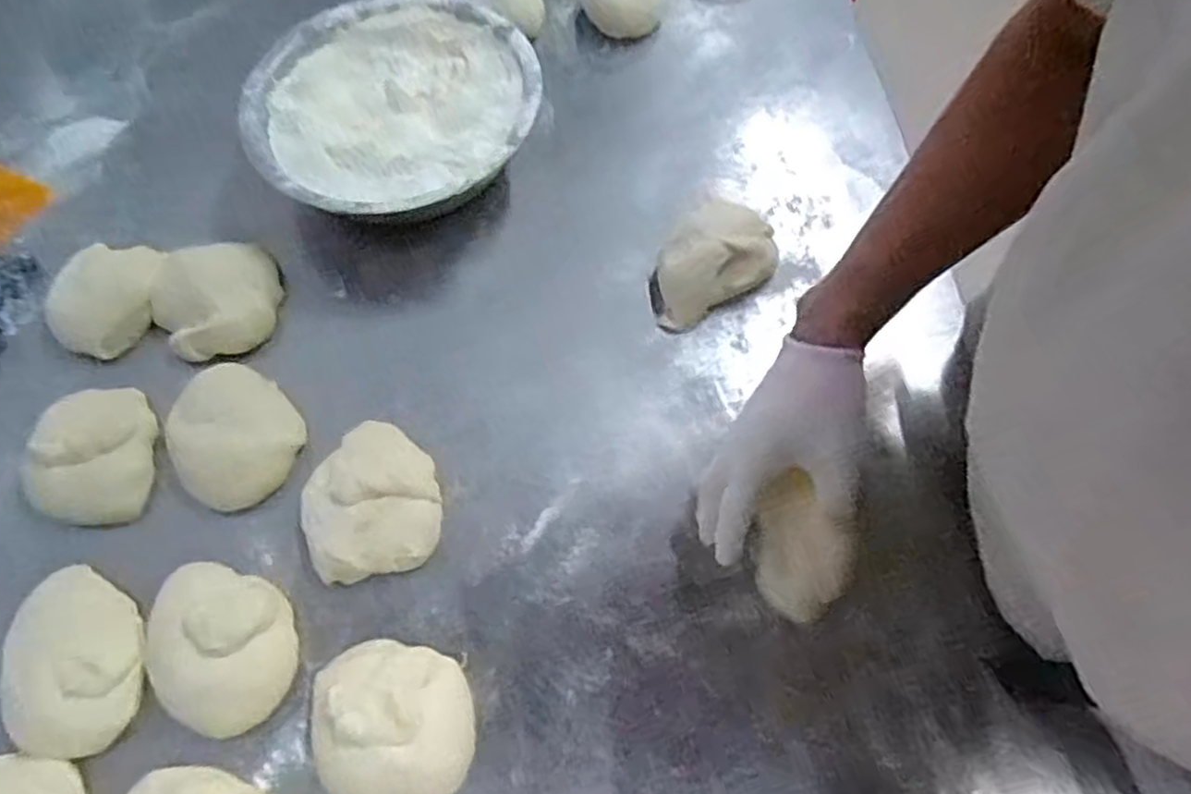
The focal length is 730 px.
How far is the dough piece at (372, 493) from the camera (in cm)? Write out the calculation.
Edge pixels: (371, 421), (371, 578)
Actual size ≈ 12.8 cm
Size in pixels = 578 - 421 = 157 px
Distance = focal length × actual size / size in pixels = 730 × 12.8 / 157 = 59.5 cm
